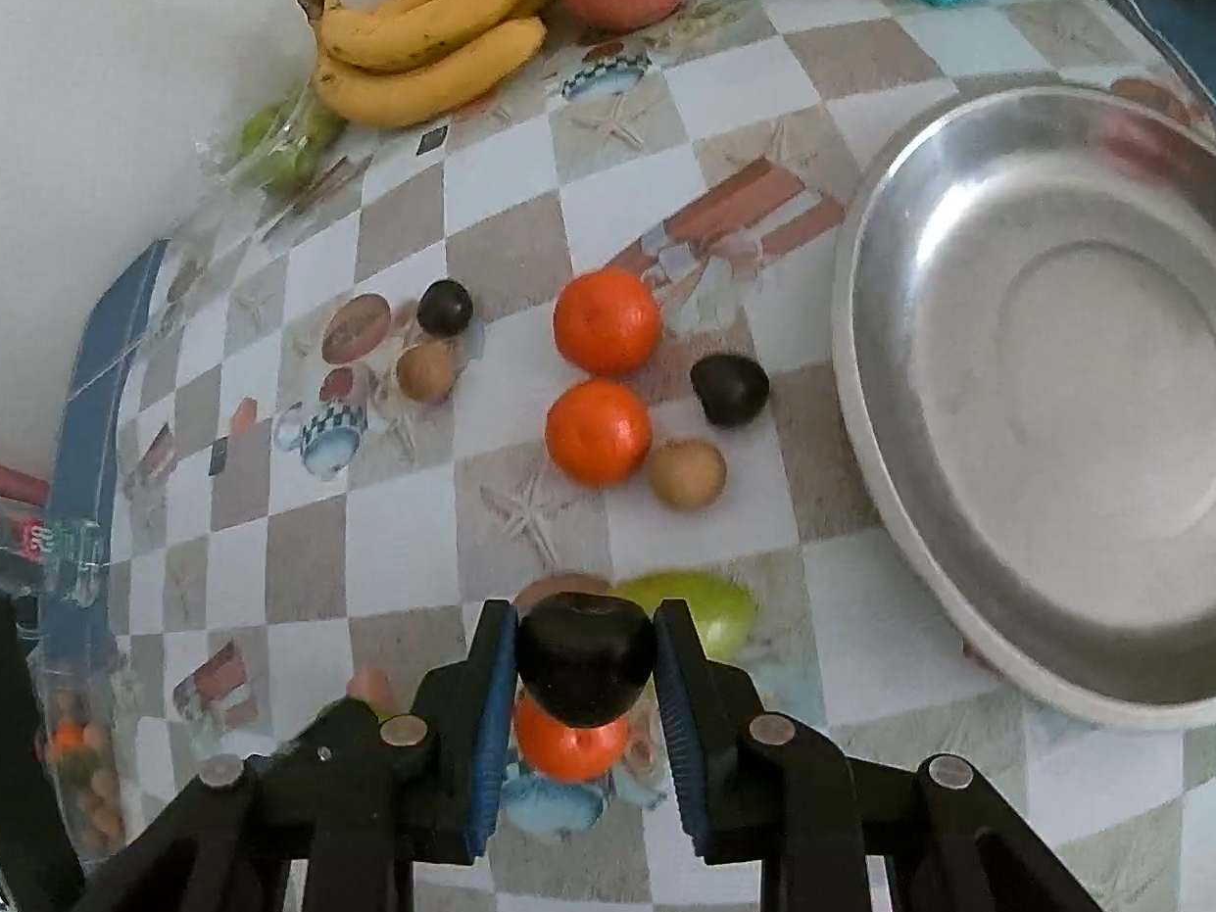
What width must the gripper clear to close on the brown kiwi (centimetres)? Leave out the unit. 2.7
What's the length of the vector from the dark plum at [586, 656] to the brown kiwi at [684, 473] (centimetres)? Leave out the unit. 9.5
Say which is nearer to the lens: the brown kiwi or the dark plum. dark plum
